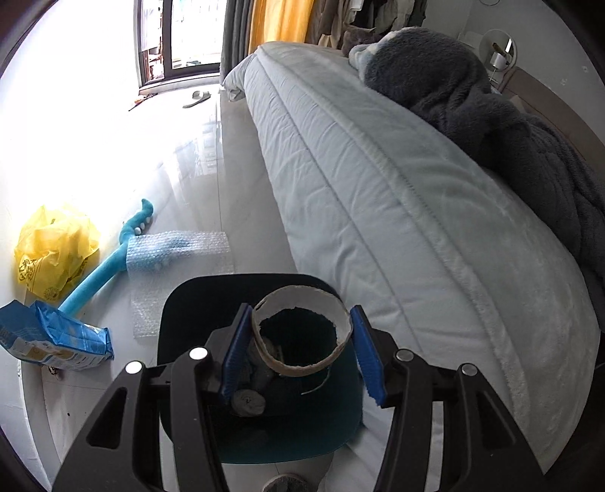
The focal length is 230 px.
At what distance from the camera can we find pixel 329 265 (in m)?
0.277

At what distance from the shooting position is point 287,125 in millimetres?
376

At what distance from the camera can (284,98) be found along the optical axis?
1.315 feet

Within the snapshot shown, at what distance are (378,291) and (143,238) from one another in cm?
62.1

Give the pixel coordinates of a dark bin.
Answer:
[261, 435]

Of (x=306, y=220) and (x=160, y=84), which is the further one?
(x=160, y=84)

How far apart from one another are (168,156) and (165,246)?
52.0 cm

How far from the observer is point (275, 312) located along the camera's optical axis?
127mm

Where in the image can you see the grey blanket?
(492, 125)

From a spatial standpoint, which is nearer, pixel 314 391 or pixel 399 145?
pixel 399 145

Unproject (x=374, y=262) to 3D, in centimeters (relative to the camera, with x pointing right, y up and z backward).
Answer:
(6.8, -1.1, -20.7)

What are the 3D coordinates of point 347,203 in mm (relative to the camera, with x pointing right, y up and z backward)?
(49, 49, -237)

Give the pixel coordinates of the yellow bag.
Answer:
[53, 250]

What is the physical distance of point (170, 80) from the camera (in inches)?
51.68

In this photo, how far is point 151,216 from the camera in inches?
25.10

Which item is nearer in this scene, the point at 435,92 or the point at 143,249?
the point at 435,92

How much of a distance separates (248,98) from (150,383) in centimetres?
89.0

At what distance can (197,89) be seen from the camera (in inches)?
51.75

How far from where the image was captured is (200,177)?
2.522 ft

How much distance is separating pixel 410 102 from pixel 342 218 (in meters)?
0.216

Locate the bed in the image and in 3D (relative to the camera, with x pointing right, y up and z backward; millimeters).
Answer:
[378, 212], at (71, 35, -202)

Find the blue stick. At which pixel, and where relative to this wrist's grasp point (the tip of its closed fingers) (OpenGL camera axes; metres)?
(102,273), offset (-0.535, -0.025, -0.325)
